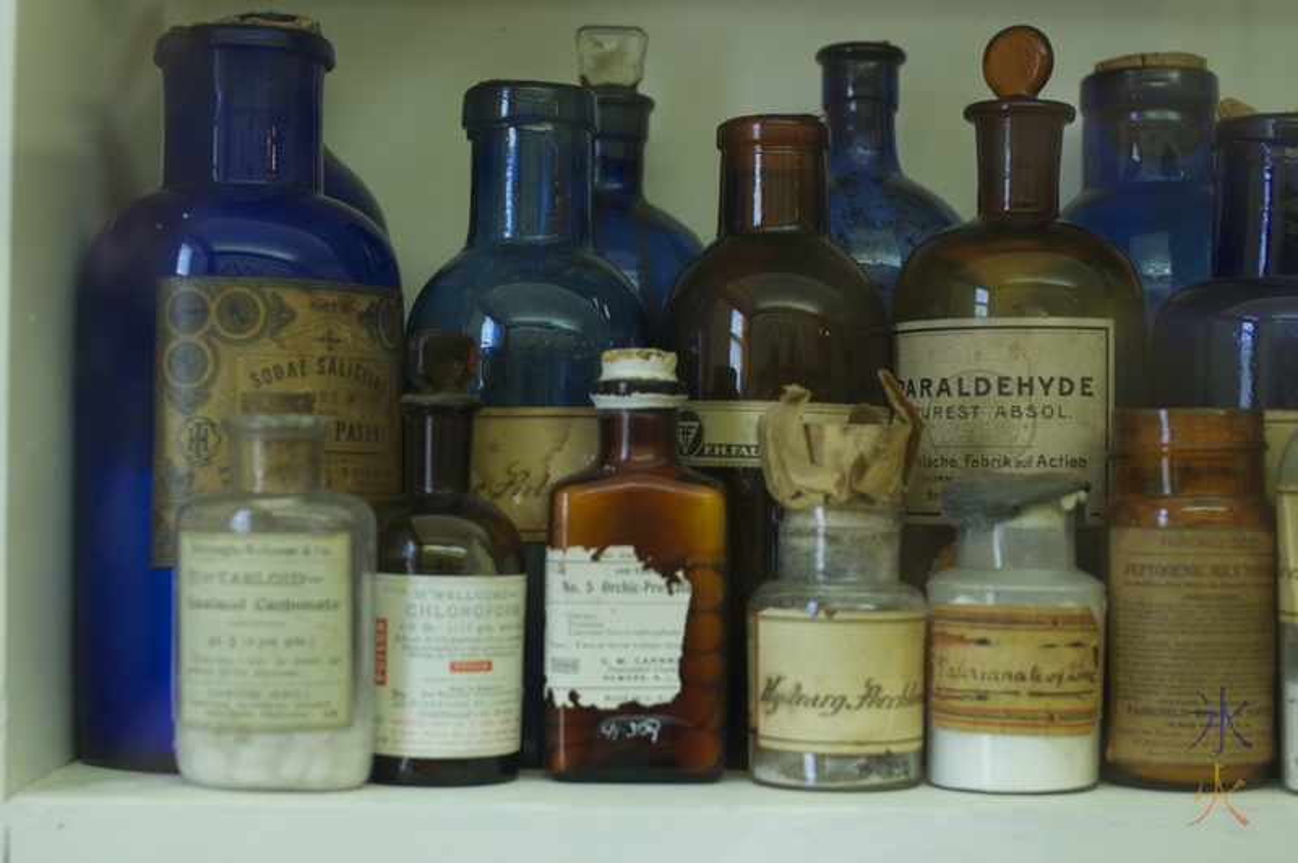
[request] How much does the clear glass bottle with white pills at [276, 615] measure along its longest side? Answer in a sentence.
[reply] The actual length of the clear glass bottle with white pills at [276, 615] is close to 9.8 centimeters.
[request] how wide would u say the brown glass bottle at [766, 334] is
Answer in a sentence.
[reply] A gripper closing on the brown glass bottle at [766, 334] needs an opening of about 6.4 centimeters.
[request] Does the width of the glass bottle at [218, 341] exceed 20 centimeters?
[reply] no
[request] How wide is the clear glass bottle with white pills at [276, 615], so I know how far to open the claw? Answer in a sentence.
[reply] The real width of the clear glass bottle with white pills at [276, 615] is roughly 4.8 centimeters.
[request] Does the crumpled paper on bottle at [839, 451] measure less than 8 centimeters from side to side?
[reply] yes
